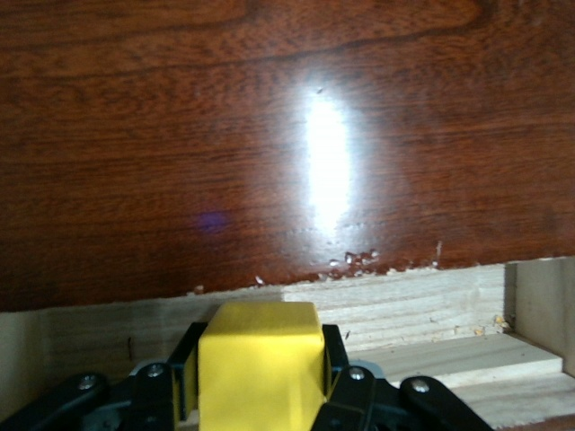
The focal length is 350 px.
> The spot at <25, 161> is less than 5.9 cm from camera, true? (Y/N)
N
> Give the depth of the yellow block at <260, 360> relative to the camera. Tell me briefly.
Depth: 13.4 cm.
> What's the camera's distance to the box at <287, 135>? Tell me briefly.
Around 12.2 cm.
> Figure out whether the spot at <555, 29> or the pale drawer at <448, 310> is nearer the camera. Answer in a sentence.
The spot at <555, 29> is closer.
